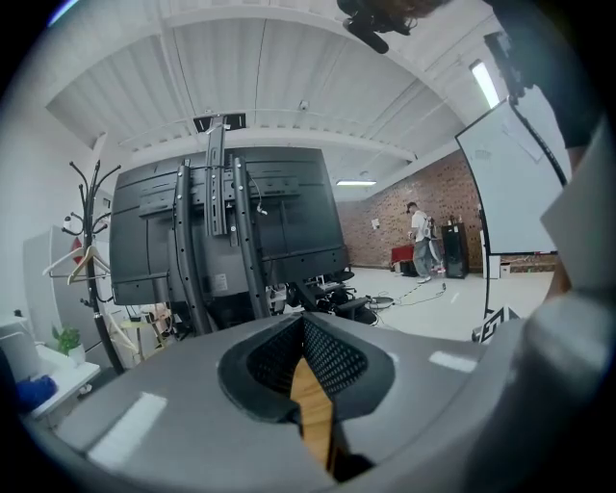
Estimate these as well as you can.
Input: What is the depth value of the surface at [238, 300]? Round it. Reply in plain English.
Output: That's 85 cm.
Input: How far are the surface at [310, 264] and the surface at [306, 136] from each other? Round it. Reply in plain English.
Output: Straight line: 193 cm.
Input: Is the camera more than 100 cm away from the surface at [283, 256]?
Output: Nope.
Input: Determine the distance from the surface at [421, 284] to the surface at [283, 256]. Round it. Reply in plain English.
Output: Approximately 273 cm.
